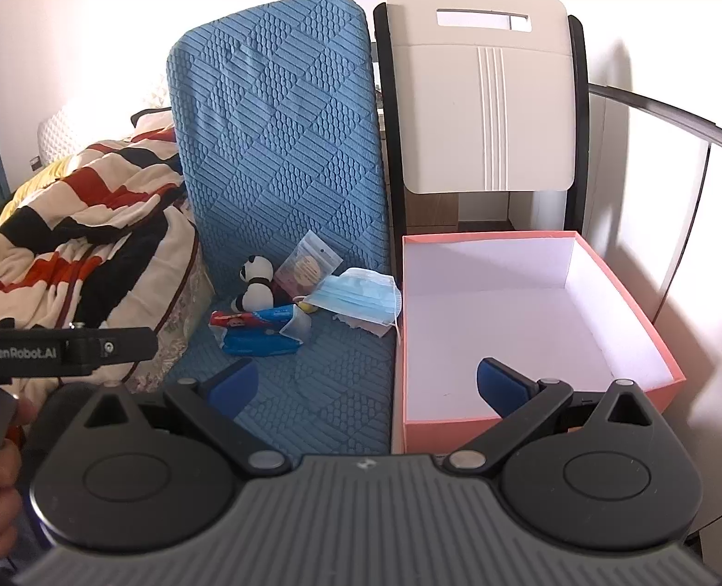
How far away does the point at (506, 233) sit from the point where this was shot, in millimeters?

About 516 millimeters.

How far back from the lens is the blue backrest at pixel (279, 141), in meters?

About 0.500 meters.

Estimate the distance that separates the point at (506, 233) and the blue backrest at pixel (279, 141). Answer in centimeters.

About 39.3 centimeters.

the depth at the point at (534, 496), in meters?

About 0.044 meters.

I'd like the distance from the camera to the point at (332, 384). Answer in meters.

About 0.459 meters.

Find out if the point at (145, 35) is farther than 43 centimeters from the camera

Yes.

